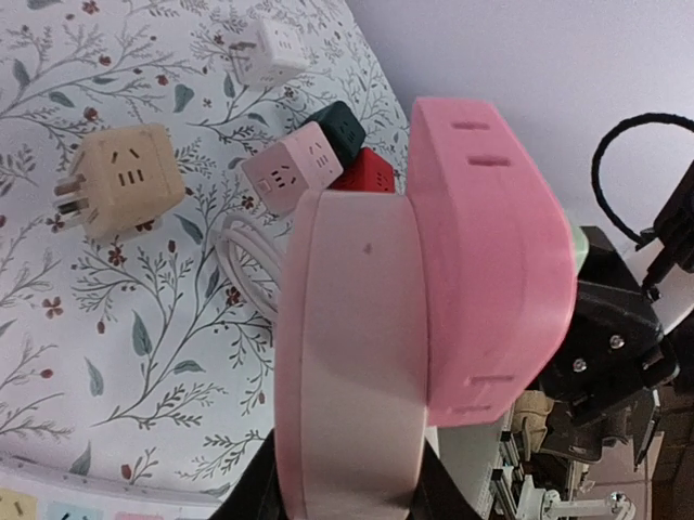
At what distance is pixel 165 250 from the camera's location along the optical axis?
0.256 metres

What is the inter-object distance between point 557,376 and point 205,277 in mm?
251

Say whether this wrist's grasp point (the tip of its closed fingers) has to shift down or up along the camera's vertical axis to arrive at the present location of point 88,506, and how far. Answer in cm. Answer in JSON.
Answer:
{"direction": "down", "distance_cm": 9.2}

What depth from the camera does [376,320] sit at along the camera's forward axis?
63 millimetres

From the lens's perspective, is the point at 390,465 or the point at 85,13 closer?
the point at 390,465

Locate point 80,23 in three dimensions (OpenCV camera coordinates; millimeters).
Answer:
(-215, -189, 208)

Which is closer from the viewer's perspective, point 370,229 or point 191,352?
point 370,229

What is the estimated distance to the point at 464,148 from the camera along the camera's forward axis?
0.060 m

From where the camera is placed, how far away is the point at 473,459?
632mm

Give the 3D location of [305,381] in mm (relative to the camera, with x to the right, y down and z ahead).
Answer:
(-7, 22, 60)

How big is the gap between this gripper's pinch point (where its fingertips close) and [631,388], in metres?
0.148

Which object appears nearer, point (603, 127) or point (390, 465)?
point (390, 465)

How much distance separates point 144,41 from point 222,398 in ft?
1.029

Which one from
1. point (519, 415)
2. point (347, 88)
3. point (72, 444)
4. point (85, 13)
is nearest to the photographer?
point (72, 444)

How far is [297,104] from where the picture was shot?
0.413 meters

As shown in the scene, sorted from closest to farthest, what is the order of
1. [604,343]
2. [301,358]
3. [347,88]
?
[301,358]
[604,343]
[347,88]

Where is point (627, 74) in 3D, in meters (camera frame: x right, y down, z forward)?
(0.497, -0.316, 0.462)

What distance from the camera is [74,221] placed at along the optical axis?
0.663 ft

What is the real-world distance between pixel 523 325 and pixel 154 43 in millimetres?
356

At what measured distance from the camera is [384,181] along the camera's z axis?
1.361 ft

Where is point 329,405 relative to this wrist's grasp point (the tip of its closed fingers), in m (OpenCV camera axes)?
(-0.003, -0.027, -0.032)

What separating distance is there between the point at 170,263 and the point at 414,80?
0.594 m

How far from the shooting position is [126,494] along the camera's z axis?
6.53 inches

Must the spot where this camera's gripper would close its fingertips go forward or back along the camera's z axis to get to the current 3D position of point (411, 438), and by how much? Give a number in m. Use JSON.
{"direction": "back", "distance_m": 0.031}

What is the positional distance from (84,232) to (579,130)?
2.436ft

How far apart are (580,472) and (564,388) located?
3.459 metres

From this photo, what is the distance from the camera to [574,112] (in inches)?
21.73
